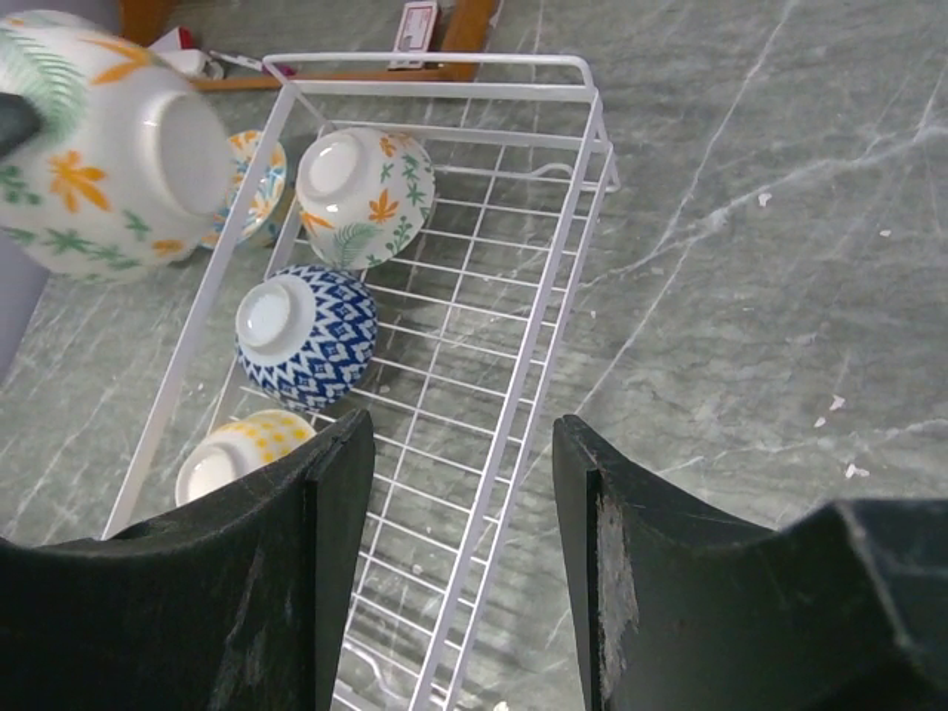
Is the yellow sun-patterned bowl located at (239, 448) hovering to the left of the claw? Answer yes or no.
yes
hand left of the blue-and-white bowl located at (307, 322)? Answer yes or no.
no
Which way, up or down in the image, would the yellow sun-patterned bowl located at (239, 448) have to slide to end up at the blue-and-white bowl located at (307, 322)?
up
